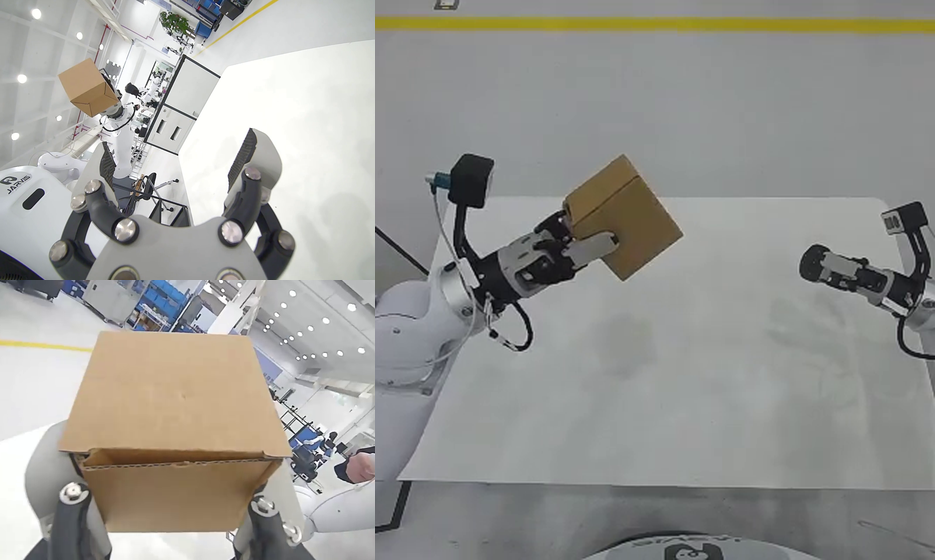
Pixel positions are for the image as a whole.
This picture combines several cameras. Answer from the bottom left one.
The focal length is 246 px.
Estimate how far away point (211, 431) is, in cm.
9.4
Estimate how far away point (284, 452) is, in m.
0.090
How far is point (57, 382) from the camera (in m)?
2.354
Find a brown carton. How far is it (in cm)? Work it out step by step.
Position in the image: (178, 410)
Endpoints: (63, 431), (284, 431)
Size in the image = 284 - 63 = 221 px
True size ~ 8.5 cm
Depth = focal length * true size / size in the image = 246 * 8.5 / 221 = 9.5 cm
